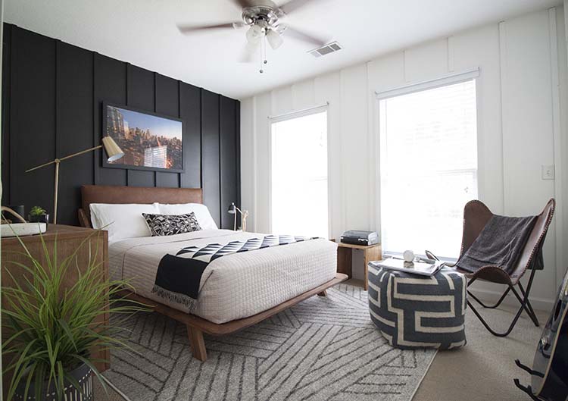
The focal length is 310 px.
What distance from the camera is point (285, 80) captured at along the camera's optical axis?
440 cm

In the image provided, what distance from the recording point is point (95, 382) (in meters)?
1.78

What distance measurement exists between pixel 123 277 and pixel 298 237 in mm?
1617

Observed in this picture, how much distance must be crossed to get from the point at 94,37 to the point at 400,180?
365 centimetres

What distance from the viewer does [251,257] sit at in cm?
219

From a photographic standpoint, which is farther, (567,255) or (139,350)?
(567,255)

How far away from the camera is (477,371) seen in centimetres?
182

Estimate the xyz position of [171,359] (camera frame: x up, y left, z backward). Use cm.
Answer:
(-101, 72, -197)

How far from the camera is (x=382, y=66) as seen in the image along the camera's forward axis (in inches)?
146

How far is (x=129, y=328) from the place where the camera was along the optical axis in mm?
2445

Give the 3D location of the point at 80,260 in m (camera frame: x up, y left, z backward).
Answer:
(-0.34, 1.14, -1.73)

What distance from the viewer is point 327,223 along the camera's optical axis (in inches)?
166

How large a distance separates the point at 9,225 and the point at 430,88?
3.74 metres

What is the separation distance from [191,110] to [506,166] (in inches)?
154

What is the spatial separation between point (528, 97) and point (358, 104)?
1.71 meters

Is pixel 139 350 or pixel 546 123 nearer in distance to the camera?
pixel 139 350

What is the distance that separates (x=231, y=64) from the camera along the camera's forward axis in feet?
12.5

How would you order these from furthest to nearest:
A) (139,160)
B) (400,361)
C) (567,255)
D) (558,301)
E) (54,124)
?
(139,160) > (54,124) > (567,255) > (400,361) > (558,301)

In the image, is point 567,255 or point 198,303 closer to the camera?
point 198,303

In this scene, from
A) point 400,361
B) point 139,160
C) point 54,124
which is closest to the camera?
point 400,361

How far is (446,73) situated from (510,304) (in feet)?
7.77

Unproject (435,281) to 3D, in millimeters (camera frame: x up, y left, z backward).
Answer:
(-536, -999, -2045)

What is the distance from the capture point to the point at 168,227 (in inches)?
132
